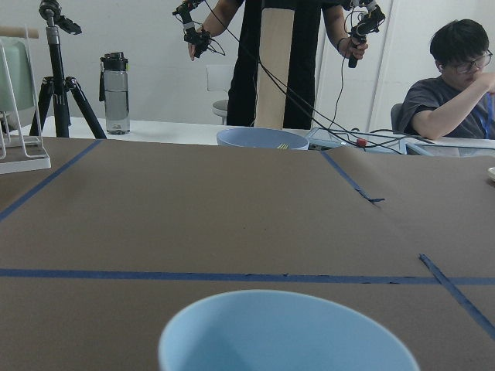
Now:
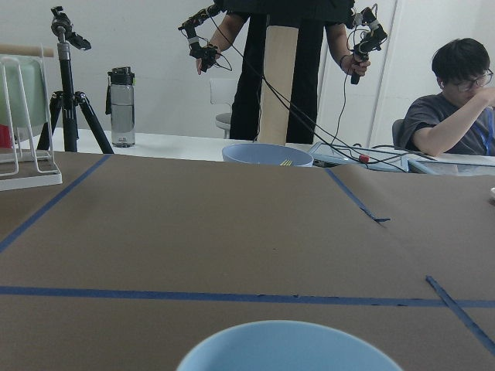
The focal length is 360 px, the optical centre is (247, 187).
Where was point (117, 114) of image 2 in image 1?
[110, 100]
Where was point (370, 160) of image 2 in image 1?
[367, 144]
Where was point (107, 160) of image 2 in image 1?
[98, 145]
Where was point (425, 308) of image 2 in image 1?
[418, 285]
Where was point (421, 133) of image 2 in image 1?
[421, 116]
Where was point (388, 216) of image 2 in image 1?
[383, 197]
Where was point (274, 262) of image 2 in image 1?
[265, 242]
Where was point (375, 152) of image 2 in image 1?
[373, 136]
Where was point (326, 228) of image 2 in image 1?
[319, 209]
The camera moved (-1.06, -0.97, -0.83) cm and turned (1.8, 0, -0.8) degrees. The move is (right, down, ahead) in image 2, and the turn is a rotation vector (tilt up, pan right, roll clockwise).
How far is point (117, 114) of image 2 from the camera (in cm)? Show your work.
Match in image 1: (110, 100)
Lens distortion: small
Corrected for the turn = (110, 100) rotated by (-1.8, 0, 0.8) degrees = (112, 110)
Parallax in x = 112 - 117 = -5 px, too small to triangulate
Depth by eye ≈ 107.0 cm
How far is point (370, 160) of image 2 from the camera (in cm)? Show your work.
Match in image 1: (367, 144)
Lens distortion: small
Corrected for the turn = (367, 144) rotated by (-1.8, 0, 0.8) degrees = (367, 157)
Parallax in x = 367 - 370 = -3 px, too small to triangulate
Depth by eye ≈ 107.2 cm
